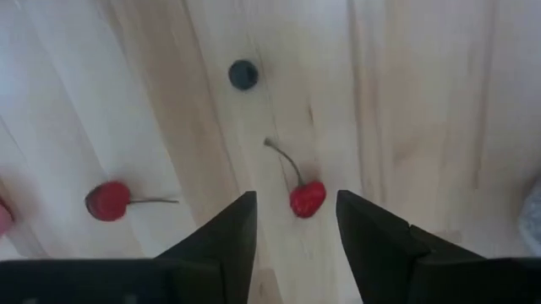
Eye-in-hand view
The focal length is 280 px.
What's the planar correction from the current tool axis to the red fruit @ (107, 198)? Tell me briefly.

It's 106 mm left and 25 mm down.

